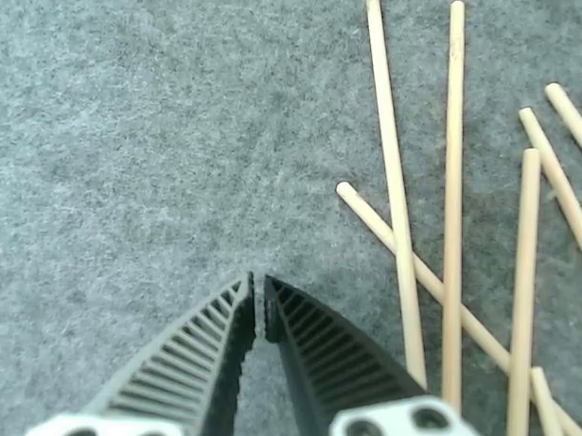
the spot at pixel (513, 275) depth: 151 millimetres.
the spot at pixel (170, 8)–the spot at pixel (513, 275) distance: 167 millimetres.
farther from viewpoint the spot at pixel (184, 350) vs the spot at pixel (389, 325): The spot at pixel (389, 325).
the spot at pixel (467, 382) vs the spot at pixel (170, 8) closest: The spot at pixel (467, 382).
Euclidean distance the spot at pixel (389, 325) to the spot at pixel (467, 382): 30 millimetres.
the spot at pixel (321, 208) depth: 155 millimetres.
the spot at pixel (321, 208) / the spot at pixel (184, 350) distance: 77 millimetres.
